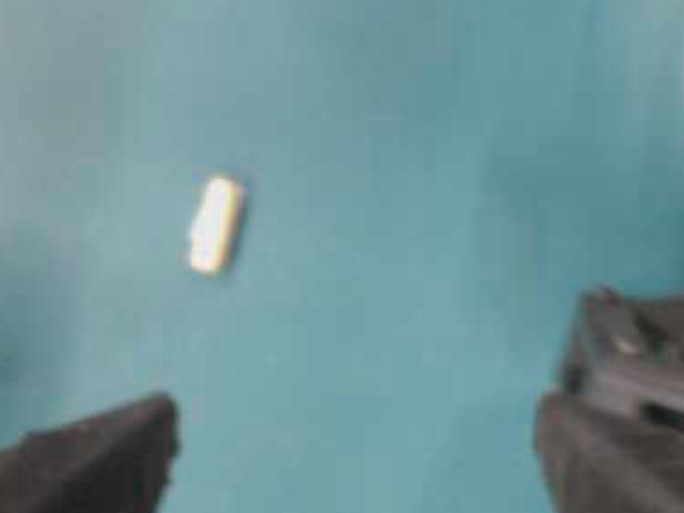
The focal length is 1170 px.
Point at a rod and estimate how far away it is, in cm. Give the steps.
Pixel: (215, 224)
Endpoints: (204, 275), (229, 176)
Size in the image = sqrt((229 - 204)^2 + (275 - 176)^2) = 102 px
True size: about 2.9 cm
Depth = focal length * true size / size in the image = 1170 * 2.9 / 102 = 33.3 cm
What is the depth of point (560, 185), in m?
0.330
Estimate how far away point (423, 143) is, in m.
0.330
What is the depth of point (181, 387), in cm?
32.3
